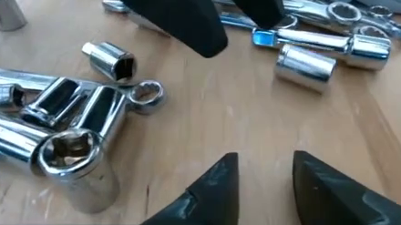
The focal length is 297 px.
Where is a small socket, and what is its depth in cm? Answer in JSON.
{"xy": [110, 60], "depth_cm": 13.2}
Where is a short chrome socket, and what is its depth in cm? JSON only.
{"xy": [303, 65], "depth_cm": 13.9}
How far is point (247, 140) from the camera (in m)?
0.125
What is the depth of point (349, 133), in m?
0.131
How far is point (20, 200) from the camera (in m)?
0.100
